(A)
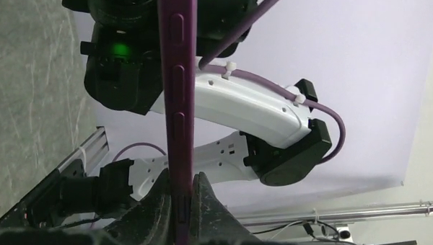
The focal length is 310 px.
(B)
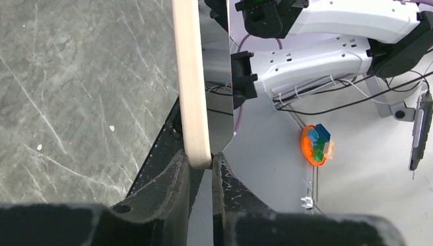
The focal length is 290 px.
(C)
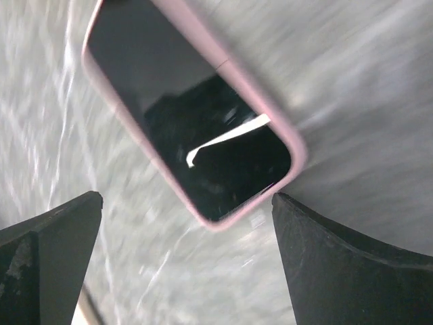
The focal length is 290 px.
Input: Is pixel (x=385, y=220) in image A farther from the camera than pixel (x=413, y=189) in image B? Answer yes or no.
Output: No
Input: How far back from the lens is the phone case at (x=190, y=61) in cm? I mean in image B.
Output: 12.6 centimeters
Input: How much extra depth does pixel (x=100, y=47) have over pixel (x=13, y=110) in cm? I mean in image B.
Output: 12.6 centimeters
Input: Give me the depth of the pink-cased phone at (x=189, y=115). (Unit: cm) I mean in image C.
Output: 16.0 centimeters
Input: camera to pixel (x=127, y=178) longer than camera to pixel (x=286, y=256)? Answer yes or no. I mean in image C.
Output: Yes
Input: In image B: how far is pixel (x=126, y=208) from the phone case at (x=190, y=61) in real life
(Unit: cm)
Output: 7.2 centimeters
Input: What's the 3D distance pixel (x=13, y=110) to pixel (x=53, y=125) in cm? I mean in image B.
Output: 4.8 centimeters
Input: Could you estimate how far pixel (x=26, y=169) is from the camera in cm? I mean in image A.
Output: 43.3 centimeters
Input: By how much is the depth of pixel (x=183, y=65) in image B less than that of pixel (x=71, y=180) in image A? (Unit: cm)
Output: 39.4 centimeters
